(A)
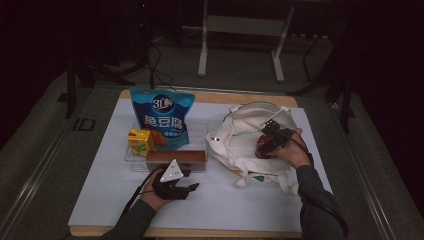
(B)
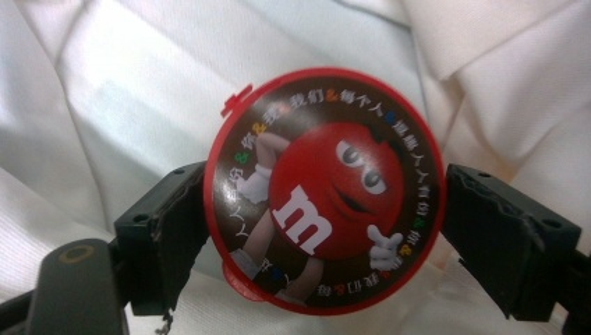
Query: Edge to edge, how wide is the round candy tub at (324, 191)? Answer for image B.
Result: 0.066 meters
